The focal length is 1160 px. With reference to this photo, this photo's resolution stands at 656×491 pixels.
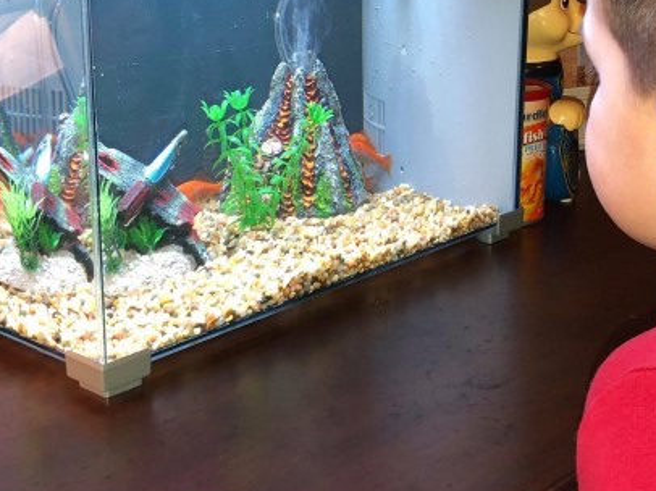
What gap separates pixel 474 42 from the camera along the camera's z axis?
3.92 feet

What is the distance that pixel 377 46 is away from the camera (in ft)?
3.78

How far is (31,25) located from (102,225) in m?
0.16

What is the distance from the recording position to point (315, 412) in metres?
0.85

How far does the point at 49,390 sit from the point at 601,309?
487mm

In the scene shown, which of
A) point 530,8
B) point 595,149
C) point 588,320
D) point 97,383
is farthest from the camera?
point 530,8

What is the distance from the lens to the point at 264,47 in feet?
3.32

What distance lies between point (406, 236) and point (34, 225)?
1.25 feet

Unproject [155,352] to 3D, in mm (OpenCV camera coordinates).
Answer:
(-136, 85, 925)

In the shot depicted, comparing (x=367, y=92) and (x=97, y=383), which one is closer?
(x=97, y=383)

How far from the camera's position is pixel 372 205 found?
1.17m

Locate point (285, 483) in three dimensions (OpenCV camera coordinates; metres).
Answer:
(-0.03, 0.15, 0.76)

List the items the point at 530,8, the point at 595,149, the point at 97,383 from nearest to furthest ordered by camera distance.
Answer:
1. the point at 595,149
2. the point at 97,383
3. the point at 530,8

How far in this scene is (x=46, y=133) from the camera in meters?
0.89

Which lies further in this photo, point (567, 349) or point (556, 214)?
point (556, 214)

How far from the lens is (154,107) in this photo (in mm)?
904

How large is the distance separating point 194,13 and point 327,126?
0.23 m

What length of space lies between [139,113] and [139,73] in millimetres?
31

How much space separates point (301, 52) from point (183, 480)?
45 cm

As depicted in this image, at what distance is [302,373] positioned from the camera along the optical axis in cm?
92

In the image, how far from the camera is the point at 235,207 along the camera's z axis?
1.04m

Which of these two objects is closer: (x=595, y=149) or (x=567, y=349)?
(x=595, y=149)

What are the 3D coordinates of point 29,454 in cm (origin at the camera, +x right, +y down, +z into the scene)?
(-20, 14, 79)
